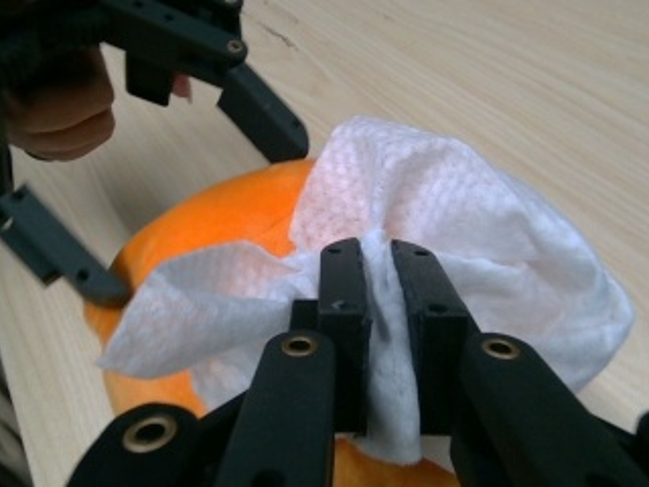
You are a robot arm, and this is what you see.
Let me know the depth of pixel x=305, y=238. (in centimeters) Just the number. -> 12.3
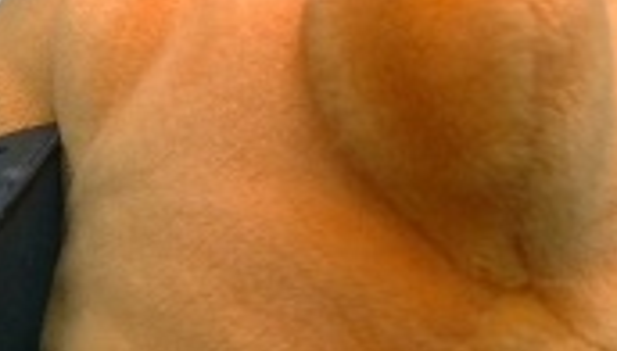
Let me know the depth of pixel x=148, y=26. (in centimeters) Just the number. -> 7.5
